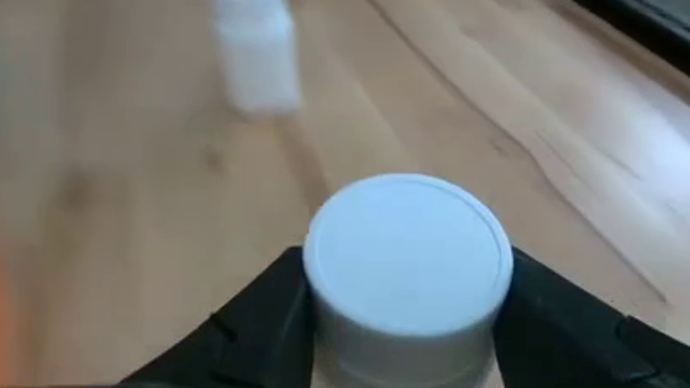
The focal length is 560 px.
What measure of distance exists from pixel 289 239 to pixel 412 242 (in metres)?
0.154

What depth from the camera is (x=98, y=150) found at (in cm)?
29.5

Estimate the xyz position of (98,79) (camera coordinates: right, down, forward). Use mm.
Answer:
(-152, -71, 348)

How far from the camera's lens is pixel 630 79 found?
326 mm

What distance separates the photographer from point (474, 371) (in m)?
0.096

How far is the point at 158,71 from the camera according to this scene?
13.88 inches

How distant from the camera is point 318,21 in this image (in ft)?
1.298

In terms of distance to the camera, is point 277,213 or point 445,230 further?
point 277,213

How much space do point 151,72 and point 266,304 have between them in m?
0.307

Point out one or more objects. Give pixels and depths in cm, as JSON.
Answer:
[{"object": "small white pill bottle", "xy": [407, 289], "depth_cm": 8.8}]

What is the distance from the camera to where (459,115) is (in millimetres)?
306

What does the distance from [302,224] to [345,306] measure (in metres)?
0.165

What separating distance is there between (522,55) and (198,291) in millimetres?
247

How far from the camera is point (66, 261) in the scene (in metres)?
0.240

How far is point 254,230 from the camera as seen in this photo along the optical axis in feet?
0.816

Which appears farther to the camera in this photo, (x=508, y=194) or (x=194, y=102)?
(x=194, y=102)

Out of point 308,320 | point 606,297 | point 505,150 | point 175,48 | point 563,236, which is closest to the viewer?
point 308,320

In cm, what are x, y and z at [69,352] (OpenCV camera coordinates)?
(-10.1, 5.8, 20.7)
